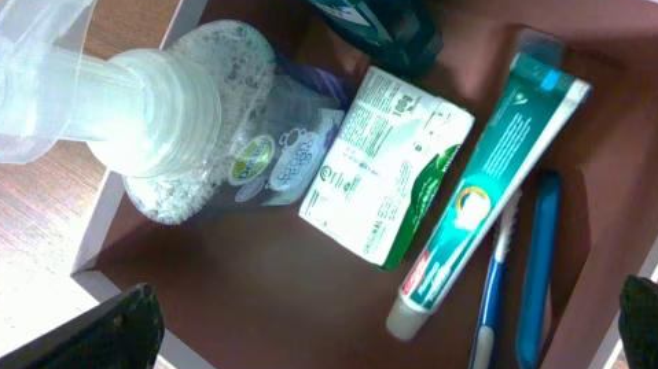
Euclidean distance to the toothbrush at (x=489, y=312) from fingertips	5.4 inches.
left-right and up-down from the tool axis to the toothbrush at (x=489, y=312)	2.2 inches to the right, then 3.5 inches down.
